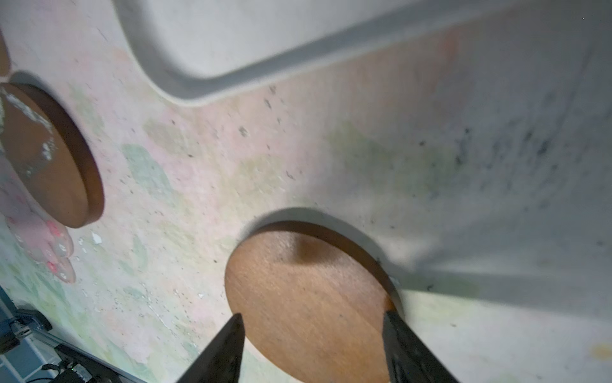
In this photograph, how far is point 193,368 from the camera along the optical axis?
2.57 inches

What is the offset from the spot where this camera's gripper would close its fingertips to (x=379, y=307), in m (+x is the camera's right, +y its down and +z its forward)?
(0.033, -0.004, 0.005)

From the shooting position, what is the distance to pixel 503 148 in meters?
0.073

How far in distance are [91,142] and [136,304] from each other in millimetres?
162

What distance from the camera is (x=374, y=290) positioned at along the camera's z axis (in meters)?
0.098

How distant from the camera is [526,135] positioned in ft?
0.229

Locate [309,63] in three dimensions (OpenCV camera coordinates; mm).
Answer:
(0, -44, 74)

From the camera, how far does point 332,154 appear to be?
95 millimetres

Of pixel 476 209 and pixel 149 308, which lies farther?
pixel 149 308

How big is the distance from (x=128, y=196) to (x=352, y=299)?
177 millimetres

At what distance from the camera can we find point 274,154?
10.5cm

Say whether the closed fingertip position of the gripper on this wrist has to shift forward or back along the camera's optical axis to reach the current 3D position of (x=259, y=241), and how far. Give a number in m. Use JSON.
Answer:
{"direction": "forward", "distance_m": 0.017}

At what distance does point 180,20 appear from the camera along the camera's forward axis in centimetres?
9.8

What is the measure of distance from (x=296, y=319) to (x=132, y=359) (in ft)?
1.098

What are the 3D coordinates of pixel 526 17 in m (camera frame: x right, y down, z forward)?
(0.060, -0.049, 0.061)

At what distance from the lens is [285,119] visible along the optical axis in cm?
9.7

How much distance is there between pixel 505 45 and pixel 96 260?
1.132 feet

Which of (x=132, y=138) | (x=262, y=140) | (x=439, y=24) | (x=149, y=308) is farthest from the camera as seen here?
(x=149, y=308)

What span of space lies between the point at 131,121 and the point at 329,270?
0.147m

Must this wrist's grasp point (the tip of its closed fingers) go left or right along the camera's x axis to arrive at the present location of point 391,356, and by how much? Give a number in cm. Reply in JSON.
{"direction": "right", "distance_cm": 3.2}

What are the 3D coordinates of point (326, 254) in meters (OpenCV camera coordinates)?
(0.007, 0.023, 0.099)

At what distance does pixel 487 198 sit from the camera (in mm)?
80

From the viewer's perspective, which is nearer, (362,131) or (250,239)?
(362,131)

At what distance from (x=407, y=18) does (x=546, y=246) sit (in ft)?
0.291

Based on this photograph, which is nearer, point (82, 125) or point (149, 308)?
point (82, 125)

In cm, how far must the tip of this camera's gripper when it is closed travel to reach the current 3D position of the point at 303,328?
3.1

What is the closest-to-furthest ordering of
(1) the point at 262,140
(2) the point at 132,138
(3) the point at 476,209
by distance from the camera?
(3) the point at 476,209 < (1) the point at 262,140 < (2) the point at 132,138
